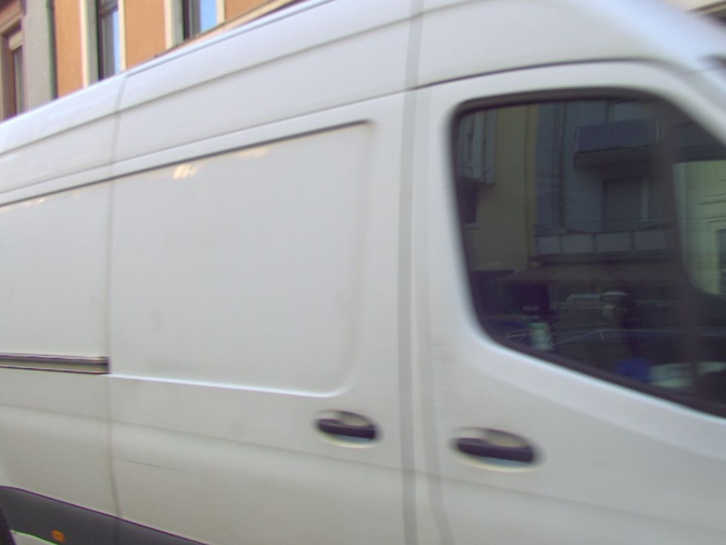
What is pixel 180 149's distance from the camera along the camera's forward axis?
2.37 meters

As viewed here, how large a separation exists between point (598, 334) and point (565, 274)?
0.16 metres

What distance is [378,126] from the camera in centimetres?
210

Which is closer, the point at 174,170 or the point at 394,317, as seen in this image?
the point at 394,317

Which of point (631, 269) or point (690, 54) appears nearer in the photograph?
point (690, 54)

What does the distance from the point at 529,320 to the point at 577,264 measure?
18 cm

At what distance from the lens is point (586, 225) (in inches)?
66.8

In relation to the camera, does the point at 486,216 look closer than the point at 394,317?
Yes

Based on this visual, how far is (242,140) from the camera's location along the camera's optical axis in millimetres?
2289

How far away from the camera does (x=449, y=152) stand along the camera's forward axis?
1.87 meters

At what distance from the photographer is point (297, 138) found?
231 cm

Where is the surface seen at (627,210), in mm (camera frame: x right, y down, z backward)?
(602, -136, -1628)

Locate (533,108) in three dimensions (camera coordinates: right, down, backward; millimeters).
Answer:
(413, -382, -1754)

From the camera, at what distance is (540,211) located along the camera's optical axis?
1.68 metres

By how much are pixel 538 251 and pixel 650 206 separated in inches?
11.4

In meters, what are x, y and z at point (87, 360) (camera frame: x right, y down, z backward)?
(-1.12, 0.35, -2.98)

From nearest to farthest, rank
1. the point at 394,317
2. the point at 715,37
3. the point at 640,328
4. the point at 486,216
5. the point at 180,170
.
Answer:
the point at 715,37, the point at 640,328, the point at 486,216, the point at 394,317, the point at 180,170

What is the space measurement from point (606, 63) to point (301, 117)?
0.88 m

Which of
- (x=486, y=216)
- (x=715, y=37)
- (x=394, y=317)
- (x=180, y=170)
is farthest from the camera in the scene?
(x=180, y=170)

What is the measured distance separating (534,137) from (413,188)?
384mm

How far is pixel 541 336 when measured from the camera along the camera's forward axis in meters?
1.69

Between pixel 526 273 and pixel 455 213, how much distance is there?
29 cm

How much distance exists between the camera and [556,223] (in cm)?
169
